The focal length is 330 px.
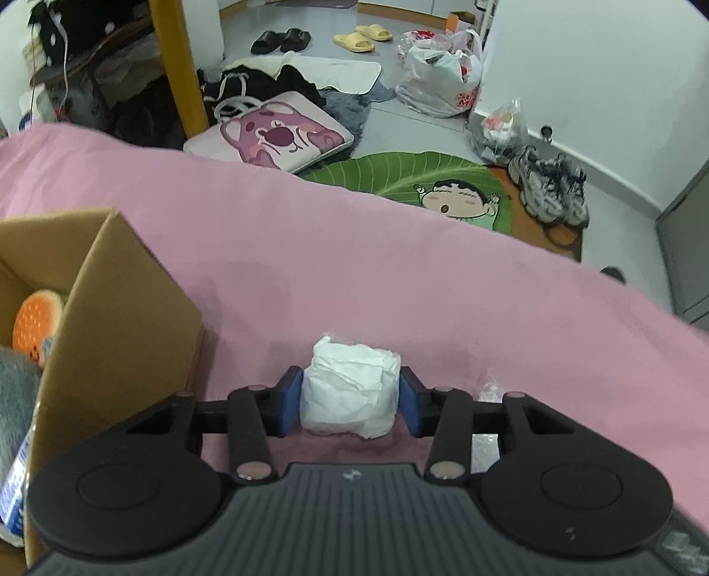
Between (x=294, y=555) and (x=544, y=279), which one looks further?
(x=544, y=279)

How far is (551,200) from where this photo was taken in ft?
2.501

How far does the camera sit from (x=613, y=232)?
0.850m

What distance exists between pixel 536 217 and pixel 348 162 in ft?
1.806

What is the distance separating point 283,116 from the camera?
792 mm

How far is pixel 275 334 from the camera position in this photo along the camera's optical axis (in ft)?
0.546

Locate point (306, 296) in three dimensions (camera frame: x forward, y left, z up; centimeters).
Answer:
(17.7, 2.4, 0.0)

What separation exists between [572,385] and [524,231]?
760mm

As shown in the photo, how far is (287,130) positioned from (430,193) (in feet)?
1.362

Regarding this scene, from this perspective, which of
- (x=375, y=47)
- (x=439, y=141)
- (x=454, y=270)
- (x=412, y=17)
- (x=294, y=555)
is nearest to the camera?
(x=294, y=555)

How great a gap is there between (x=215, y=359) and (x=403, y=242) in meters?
0.126

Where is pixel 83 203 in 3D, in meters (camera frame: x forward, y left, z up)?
(0.203, 0.228, 0.079)

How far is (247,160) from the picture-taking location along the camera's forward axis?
2.352 ft

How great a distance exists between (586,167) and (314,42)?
1.365 metres

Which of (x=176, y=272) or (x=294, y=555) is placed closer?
(x=294, y=555)

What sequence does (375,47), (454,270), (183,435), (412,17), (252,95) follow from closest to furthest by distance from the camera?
1. (183,435)
2. (454,270)
3. (252,95)
4. (375,47)
5. (412,17)

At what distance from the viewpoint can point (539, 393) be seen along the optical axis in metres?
0.157

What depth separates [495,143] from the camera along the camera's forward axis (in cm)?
84.4

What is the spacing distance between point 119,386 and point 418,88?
114.5 centimetres

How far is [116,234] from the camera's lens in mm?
86

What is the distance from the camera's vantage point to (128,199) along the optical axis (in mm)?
203

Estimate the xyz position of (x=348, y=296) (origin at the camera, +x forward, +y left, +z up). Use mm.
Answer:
(178, 1, 0)
